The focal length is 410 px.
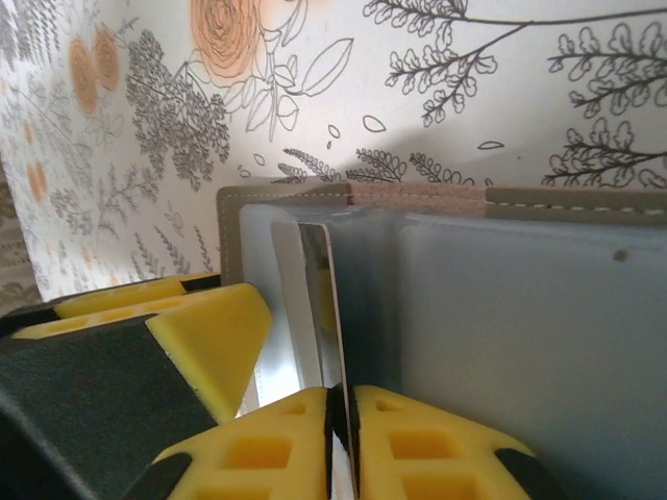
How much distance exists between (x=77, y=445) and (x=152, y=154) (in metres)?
0.13

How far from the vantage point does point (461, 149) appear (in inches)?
3.29

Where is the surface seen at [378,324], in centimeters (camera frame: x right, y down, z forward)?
(1.1, 2.0, 10.6)

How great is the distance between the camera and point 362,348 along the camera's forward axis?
0.11m

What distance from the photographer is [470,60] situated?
3.06 inches

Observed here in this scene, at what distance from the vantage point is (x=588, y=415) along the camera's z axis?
71mm

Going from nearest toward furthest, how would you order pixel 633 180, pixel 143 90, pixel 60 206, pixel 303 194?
pixel 633 180
pixel 303 194
pixel 143 90
pixel 60 206

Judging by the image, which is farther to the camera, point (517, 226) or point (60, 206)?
point (60, 206)

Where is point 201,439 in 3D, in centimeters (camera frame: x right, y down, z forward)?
(-2.3, 3.2, 6.7)

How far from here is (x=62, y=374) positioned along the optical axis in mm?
88

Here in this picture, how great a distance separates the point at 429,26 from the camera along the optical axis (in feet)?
0.27

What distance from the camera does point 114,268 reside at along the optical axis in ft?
0.88

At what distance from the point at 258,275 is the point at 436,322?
0.07m

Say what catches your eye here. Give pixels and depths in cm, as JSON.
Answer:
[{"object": "thin rectangular plastic credit card", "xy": [325, 302], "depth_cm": 11.5}]

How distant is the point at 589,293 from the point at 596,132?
2.7cm

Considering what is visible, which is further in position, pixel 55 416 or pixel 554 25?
pixel 55 416

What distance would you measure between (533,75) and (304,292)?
8.2 centimetres

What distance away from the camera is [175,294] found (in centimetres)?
14.3
